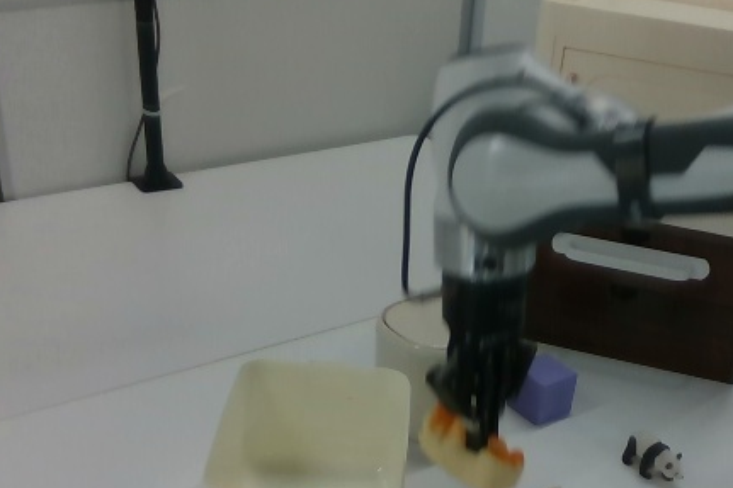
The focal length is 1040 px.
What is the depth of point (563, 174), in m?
0.683
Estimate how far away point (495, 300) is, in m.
0.868
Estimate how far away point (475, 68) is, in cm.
79.0
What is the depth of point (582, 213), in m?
0.688
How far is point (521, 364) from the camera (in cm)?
95.9
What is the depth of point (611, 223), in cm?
68.4
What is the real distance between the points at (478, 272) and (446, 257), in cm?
3.1
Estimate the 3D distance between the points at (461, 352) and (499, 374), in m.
0.058
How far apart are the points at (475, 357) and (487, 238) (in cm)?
18.6
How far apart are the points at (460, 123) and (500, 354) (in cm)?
21.5
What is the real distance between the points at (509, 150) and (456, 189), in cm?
5.0
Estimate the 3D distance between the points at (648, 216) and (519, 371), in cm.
31.0
